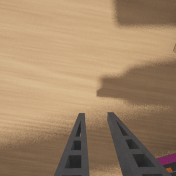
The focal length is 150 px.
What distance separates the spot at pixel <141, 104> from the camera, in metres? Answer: 0.145
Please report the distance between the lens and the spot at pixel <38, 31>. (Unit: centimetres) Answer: 11.5
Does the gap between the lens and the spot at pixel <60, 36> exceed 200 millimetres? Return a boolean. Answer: False
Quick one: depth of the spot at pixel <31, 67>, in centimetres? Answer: 12.5
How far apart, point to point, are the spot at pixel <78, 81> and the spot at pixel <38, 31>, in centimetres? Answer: 5.2
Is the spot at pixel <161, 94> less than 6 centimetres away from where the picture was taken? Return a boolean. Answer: False
